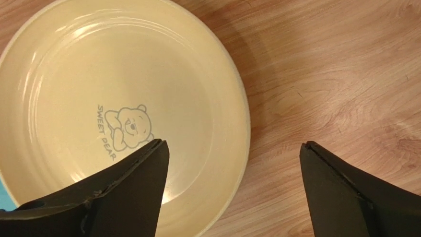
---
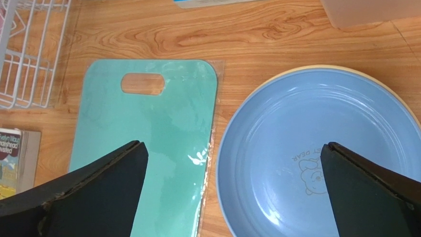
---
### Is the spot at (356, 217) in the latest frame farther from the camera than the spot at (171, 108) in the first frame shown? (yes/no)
No.

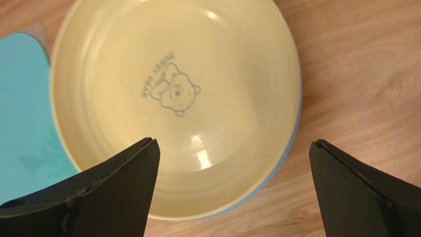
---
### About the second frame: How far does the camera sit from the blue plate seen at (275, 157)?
About 32.4 cm.

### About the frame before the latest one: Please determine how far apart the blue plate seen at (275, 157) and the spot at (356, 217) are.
About 22.2 cm.

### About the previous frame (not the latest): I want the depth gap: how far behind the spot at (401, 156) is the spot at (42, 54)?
About 32.8 cm.

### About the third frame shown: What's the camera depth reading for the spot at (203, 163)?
About 26.4 cm.

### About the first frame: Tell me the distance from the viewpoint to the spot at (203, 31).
About 20.0 cm.

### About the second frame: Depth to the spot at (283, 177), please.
About 31.7 cm.

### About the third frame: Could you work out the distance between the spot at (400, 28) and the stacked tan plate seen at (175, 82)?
About 18.3 cm.

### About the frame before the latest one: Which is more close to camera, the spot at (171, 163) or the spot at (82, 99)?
The spot at (171, 163).

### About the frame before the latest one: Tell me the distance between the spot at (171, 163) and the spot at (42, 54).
About 36.2 cm.

